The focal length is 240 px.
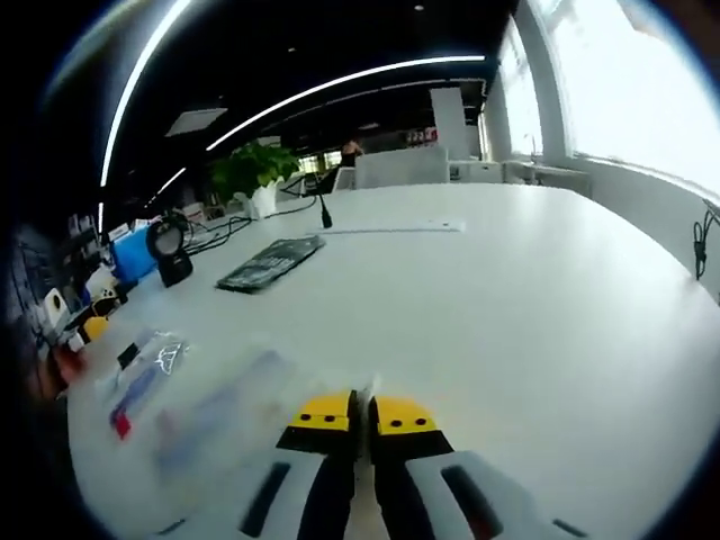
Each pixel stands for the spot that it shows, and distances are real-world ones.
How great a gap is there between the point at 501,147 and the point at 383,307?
4.740 meters

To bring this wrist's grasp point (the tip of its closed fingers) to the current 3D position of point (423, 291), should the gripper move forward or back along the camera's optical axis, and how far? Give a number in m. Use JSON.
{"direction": "forward", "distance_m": 0.086}

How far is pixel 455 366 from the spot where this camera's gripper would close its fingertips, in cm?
3.9

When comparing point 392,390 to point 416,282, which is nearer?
point 392,390

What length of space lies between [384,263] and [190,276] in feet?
1.310

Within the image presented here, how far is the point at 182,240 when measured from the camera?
0.376 meters

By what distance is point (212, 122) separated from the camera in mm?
2838

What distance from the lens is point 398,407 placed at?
3.37 inches

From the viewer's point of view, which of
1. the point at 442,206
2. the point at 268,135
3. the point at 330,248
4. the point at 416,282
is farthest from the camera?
the point at 268,135

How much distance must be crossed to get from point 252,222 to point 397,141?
17.118 feet

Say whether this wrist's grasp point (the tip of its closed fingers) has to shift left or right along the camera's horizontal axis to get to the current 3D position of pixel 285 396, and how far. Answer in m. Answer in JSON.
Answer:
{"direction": "left", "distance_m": 0.068}

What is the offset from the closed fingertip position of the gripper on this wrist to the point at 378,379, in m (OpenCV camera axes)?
(-0.009, 0.006, 0.007)

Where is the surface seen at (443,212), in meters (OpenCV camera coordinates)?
(0.139, -0.132, 0.455)

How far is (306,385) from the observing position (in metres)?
0.137

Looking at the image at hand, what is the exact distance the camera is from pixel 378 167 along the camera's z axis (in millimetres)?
1043

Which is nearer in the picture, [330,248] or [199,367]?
[199,367]

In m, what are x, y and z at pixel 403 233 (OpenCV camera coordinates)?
(0.045, -0.069, 0.368)

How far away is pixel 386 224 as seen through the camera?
426 millimetres

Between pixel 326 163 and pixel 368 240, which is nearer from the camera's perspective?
pixel 368 240

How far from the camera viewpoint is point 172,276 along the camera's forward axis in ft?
1.160

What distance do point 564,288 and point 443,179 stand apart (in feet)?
2.855

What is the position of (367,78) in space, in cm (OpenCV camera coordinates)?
(-13.9, -369.6, 326.9)

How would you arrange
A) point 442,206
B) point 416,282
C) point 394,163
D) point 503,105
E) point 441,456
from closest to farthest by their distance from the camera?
point 441,456 < point 416,282 < point 442,206 < point 394,163 < point 503,105

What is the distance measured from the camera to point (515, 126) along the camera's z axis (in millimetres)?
2471

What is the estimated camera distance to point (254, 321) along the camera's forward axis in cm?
21.2

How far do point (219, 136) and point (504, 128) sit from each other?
224.23 inches

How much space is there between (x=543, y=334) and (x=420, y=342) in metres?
0.093
